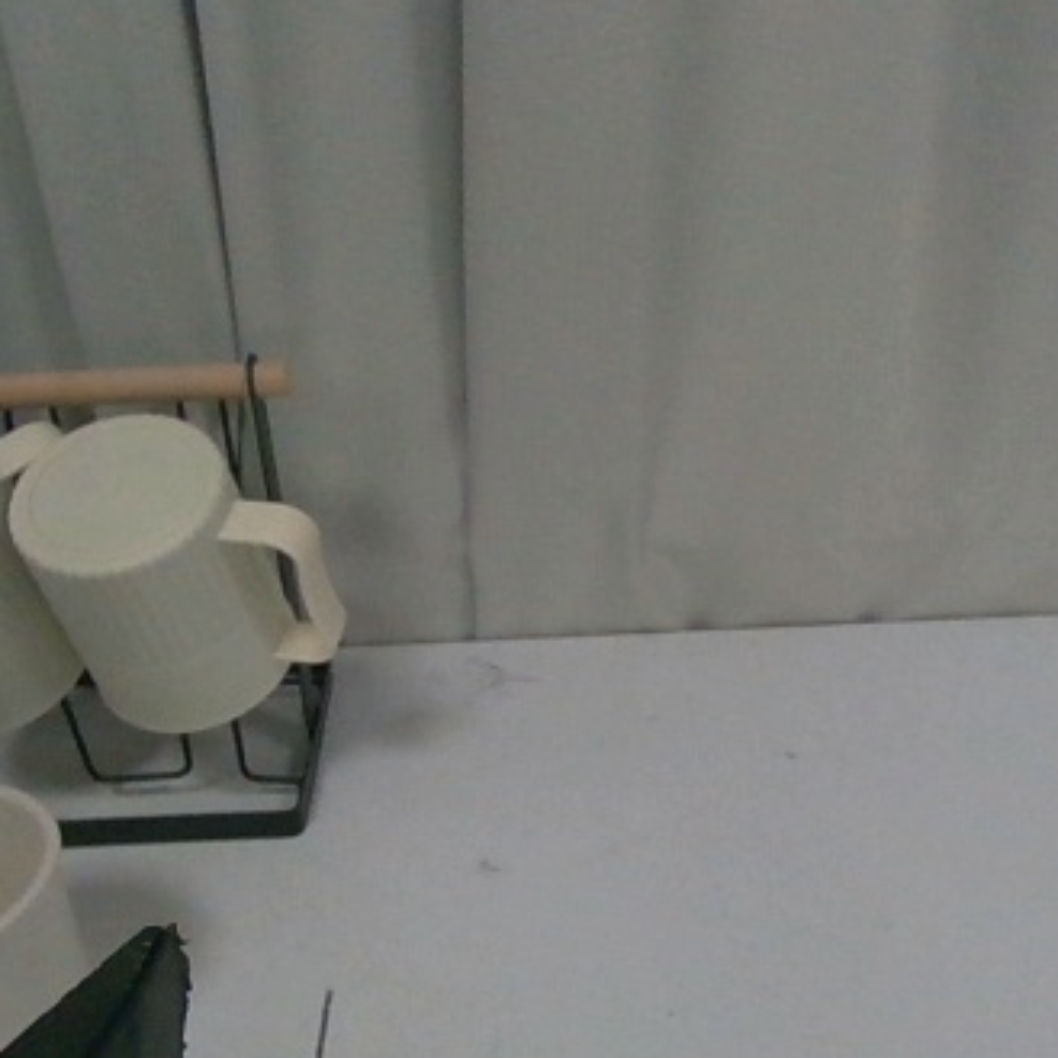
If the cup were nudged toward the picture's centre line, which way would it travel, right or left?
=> Right
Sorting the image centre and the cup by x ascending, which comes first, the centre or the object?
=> The object
